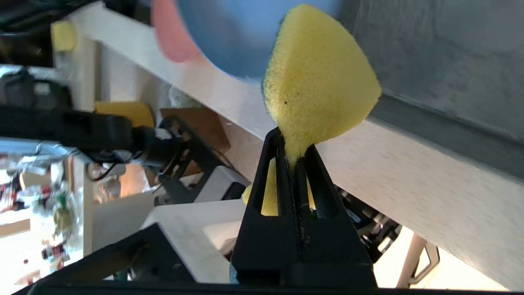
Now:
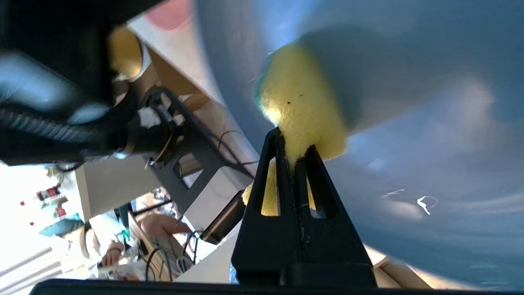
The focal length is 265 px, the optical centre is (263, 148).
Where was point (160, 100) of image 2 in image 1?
[172, 124]
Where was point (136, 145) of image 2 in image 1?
[150, 153]
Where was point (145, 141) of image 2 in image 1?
[157, 151]
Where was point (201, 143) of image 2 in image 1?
[203, 152]
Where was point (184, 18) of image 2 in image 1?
[192, 51]
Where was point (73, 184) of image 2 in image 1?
[79, 240]
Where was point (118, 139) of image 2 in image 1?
[138, 142]
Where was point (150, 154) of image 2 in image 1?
[160, 165]
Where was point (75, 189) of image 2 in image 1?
[80, 245]
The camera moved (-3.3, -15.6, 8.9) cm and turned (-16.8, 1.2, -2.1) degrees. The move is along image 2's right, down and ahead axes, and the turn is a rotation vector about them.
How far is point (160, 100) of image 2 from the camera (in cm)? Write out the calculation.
Same point in image 1: (172, 124)
Lens distortion: small
With the camera's turn undone = (172, 124) rotated by (16.8, -1.2, 2.1) degrees = (161, 37)
Disparity in y = 37 − 100 = -63 px
Pixels from centre = 37 − 148 = -111 px
Depth = (focal length × move down − pixels from centre × move ahead) ÷ disparity = (265 × (-15.6) − (-111) × 8.9) ÷ (-63) = (-4134 − (-987.9)) ÷ (-63) = -3146.1 ÷ (-63) = 49.9 cm
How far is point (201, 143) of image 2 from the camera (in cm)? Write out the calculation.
Same point in image 1: (203, 152)
Lens distortion: small
With the camera's turn undone = (203, 152) rotated by (16.8, -1.2, 2.1) degrees = (196, 70)
Disparity in y = 70 − 143 = -73 px
Pixels from centre = 70 − 148 = -78 px
Depth = (focal length × move down − pixels from centre × move ahead) ÷ disparity = (265 × (-15.6) − (-78) × 8.9) ÷ (-73) = (-4134 − (-694.2)) ÷ (-73) = -3439.8 ÷ (-73) = 47.1 cm
